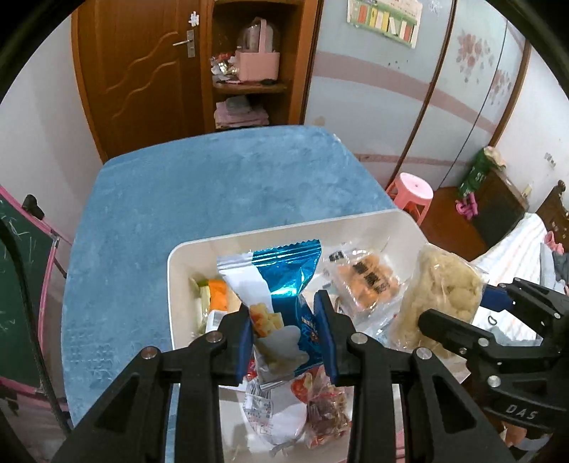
**In terms of distance to the camera, which is greater: the orange-and-white packet seen at (x=215, y=296) or the blue foil snack packet seen at (x=281, y=285)? Tell me briefly.**
The orange-and-white packet is farther.

**need distance the red-printed wrapper seen at (x=324, y=402) to the white rectangular tray seen at (x=185, y=256)
Tell me briefly.**
Estimated: 20.1 cm.

**In terms of distance from the camera, does the point at (x=348, y=67) exceed the white rectangular tray seen at (x=185, y=256)? True or false?**
True.

**What's the range from the camera to the red-printed wrapper seen at (x=324, y=402)? Tell me briefly.**
Approximately 15.1 cm.

**From where the camera stands, is the point at (x=193, y=252) or the point at (x=236, y=89) closer? Tell me briefly.**
The point at (x=193, y=252), I think.

